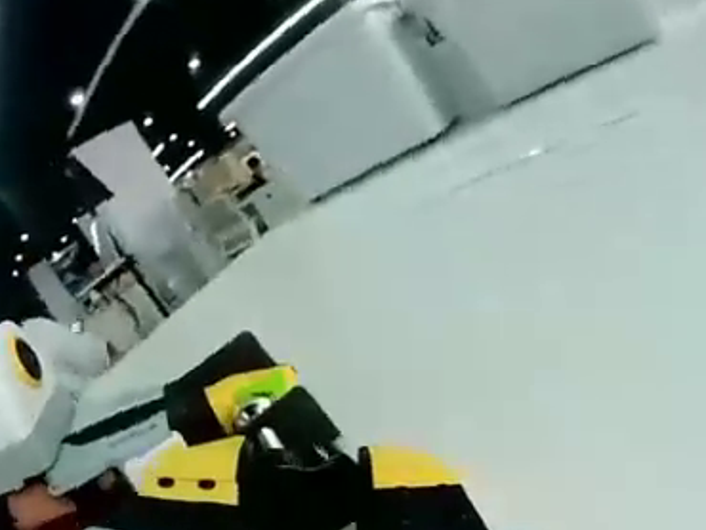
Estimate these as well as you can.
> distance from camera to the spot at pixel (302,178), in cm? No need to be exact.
83 cm
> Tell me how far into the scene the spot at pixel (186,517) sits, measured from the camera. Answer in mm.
69 mm
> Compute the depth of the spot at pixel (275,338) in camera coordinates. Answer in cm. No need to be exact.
31 cm
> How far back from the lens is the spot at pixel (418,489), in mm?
86 mm
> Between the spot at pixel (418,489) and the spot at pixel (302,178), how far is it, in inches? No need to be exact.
31 in
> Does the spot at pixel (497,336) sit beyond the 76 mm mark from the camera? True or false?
true
